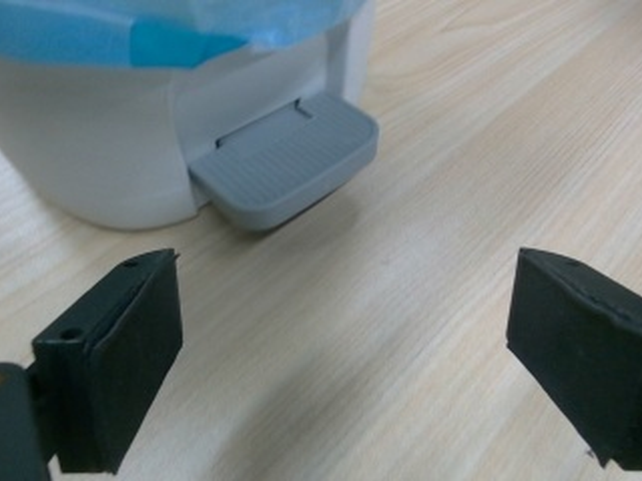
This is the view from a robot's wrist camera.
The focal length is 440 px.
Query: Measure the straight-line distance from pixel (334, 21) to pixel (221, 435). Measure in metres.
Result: 0.132 m
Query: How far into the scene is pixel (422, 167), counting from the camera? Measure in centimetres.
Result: 20.1 cm
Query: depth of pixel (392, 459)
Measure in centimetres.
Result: 12.7 cm
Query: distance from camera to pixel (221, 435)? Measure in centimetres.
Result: 12.9 cm
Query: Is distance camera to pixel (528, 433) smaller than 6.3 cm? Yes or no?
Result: no
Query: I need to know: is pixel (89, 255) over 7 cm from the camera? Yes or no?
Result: yes
